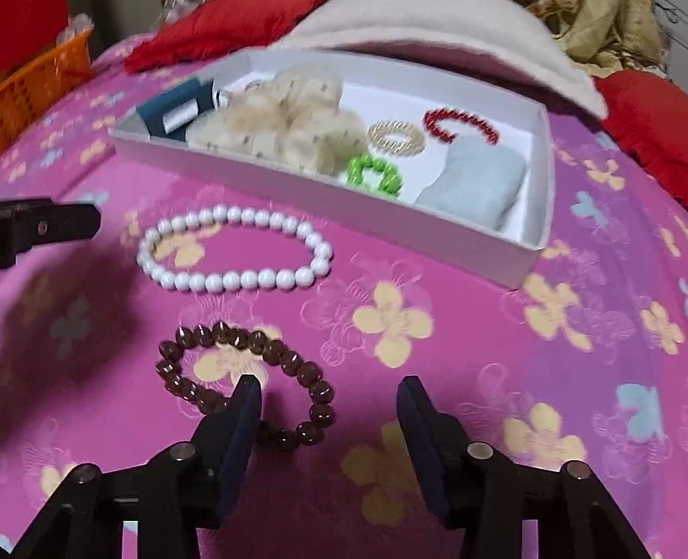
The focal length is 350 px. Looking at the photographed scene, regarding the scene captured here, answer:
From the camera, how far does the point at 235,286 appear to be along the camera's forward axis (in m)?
0.17

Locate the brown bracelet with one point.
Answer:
(274, 353)

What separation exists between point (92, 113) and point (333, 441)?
52.0 centimetres

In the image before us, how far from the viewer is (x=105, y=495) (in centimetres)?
5.6

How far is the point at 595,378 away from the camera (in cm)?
13.8

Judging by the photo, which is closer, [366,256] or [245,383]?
[245,383]

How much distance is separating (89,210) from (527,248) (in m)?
0.21

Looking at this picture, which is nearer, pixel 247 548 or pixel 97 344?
pixel 247 548

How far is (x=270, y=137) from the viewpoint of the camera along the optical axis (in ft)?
0.66

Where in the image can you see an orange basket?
[22,96]

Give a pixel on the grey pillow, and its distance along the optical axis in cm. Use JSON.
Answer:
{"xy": [437, 26], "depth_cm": 31.4}

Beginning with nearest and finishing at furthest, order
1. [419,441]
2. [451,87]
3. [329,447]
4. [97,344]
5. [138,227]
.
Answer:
[419,441] < [329,447] < [97,344] < [138,227] < [451,87]

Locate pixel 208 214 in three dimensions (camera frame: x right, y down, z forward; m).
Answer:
(-0.081, -0.040, 0.195)

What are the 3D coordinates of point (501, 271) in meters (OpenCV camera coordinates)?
(0.080, -0.005, 0.164)

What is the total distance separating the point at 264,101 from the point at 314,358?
0.633 ft

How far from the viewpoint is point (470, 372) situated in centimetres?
14.3

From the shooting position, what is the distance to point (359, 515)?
0.11m

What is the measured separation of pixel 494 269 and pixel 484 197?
0.04 metres

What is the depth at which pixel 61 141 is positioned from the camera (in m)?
0.31

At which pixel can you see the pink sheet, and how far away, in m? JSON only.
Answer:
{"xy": [571, 404], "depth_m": 0.131}

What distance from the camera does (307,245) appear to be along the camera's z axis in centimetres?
18.2

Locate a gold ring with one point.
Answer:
(396, 136)

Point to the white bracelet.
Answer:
(235, 259)
